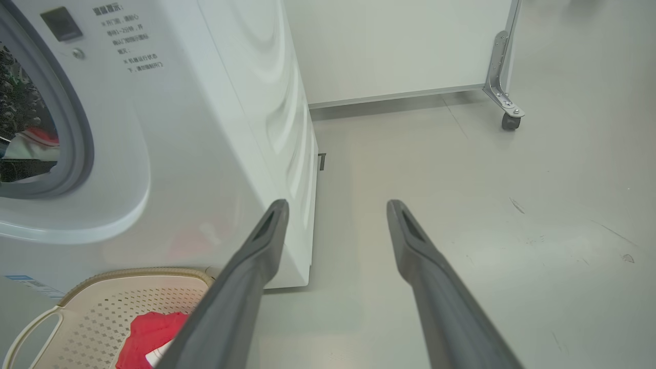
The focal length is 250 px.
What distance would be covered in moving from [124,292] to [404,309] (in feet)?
1.612

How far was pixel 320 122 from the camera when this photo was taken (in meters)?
0.937

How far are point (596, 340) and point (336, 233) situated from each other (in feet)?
1.548

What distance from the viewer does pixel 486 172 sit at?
24.65 inches

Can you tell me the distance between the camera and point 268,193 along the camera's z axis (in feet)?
1.050

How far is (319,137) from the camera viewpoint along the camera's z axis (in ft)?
2.840

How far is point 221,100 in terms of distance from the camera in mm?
229

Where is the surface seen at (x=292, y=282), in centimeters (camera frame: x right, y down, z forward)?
(-6.1, 14.0, 45.8)

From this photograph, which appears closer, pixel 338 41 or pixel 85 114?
pixel 85 114

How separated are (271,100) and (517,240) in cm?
53.0

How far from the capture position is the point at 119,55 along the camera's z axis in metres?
0.180

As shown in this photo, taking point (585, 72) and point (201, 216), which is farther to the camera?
point (585, 72)

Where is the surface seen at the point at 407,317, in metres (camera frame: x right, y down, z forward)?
(0.141, 0.194, 0.432)

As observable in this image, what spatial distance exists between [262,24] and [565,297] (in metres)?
0.658

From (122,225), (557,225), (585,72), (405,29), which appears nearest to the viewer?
(122,225)

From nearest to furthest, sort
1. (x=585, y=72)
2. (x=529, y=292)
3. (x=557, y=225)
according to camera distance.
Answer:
1. (x=529, y=292)
2. (x=557, y=225)
3. (x=585, y=72)

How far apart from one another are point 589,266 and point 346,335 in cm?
45.8

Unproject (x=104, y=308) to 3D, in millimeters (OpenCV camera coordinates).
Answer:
(-388, 181, 428)

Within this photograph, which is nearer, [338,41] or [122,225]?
[122,225]

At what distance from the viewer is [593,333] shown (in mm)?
366

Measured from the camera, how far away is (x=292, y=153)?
0.465m

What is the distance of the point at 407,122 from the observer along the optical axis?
2.739 feet

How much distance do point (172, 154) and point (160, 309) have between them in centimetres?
36.7
